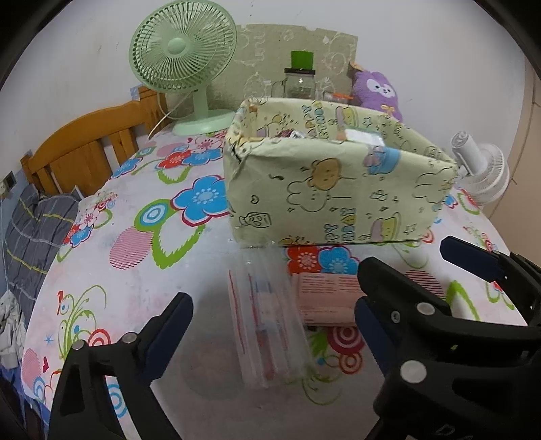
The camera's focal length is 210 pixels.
Estimate the distance from the camera to the surface at (x=446, y=231). -> 7.8 inches
From where the camera stands, is the surface at (x=108, y=264) or the pale yellow cartoon-print storage box at (x=334, y=189) closer? -> the pale yellow cartoon-print storage box at (x=334, y=189)
What distance is there between the pale yellow cartoon-print storage box at (x=334, y=189) and the flat pink packet at (x=325, y=298)? -> 2.9 inches
Range to the flat pink packet at (x=325, y=298)? -> 5.4 inches
